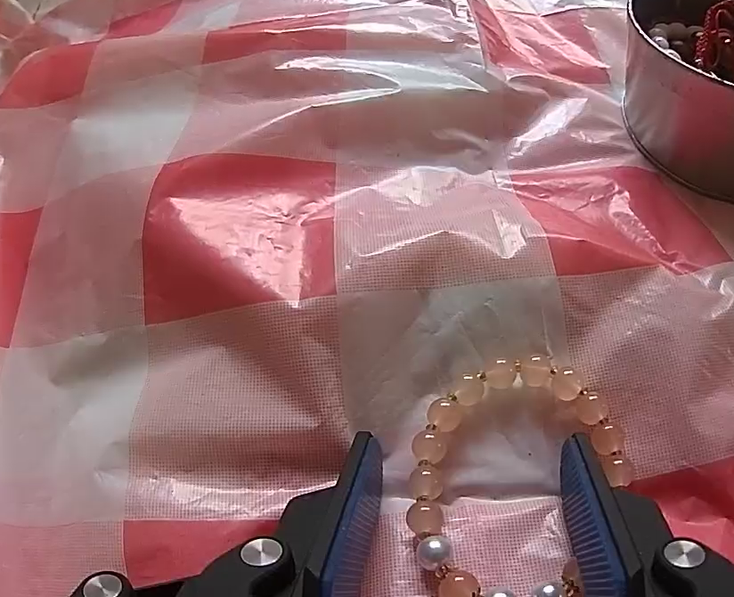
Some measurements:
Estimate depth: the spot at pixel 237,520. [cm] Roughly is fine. 11cm.
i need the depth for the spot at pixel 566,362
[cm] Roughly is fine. 12cm.
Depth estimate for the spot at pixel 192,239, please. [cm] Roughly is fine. 14cm.
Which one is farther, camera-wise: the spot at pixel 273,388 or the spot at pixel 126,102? The spot at pixel 126,102.
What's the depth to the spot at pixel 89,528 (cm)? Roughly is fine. 11cm.
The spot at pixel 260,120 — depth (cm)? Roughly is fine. 17cm.
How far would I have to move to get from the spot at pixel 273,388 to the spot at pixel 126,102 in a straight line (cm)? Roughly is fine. 14cm.
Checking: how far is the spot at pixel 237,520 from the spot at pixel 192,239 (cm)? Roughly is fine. 7cm.
